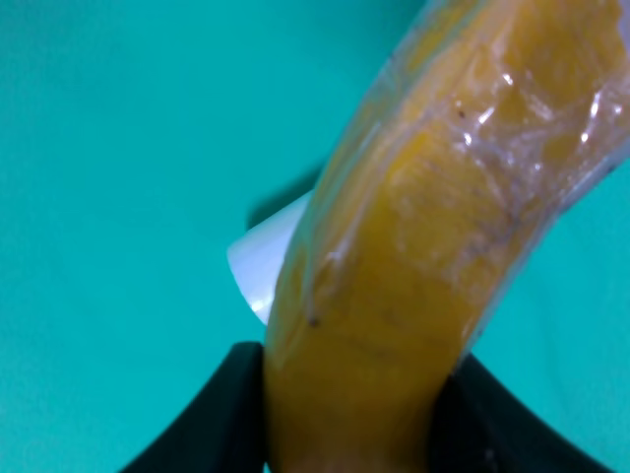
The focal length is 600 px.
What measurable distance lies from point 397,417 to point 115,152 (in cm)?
21.9

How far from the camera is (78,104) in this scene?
0.271 metres

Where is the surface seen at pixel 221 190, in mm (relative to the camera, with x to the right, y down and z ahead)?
(-43, -20, 280)

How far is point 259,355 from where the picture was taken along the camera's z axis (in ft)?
0.355

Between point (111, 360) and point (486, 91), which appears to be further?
point (111, 360)

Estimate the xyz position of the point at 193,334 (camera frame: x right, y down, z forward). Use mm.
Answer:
(-61, 51, 304)

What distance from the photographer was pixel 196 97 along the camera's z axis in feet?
0.878

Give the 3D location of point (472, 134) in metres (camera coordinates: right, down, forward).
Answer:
(0.022, -0.014, 0.084)

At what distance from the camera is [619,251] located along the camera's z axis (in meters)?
0.282

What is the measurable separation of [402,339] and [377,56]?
0.192 meters

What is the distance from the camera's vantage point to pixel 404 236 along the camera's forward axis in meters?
0.087

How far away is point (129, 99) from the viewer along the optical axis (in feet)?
0.883

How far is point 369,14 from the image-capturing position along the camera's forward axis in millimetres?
253

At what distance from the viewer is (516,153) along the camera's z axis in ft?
0.281

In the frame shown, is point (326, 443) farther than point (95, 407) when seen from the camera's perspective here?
No

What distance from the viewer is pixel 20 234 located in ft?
0.956

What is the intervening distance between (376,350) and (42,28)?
0.780 feet

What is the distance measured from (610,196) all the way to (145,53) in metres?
0.218

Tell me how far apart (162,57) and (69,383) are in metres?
0.175

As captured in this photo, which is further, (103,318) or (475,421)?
(103,318)

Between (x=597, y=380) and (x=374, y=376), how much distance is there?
0.254 meters
